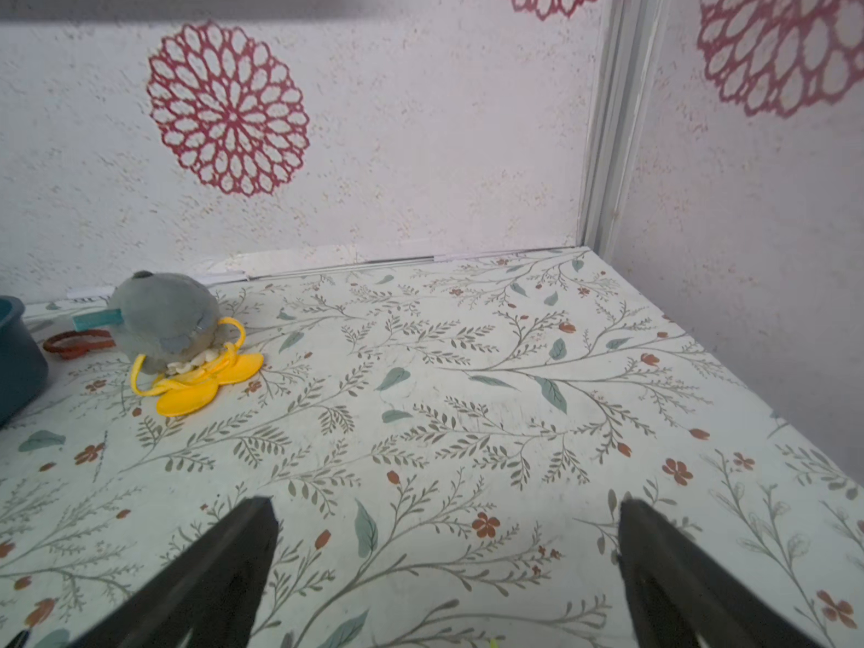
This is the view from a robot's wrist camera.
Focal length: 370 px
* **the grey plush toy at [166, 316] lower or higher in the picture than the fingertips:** Higher.
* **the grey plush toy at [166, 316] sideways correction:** 22 centimetres left.
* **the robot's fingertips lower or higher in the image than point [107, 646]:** Higher.
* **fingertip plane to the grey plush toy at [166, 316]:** 20 centimetres.
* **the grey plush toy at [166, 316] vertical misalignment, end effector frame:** 5 centimetres down.
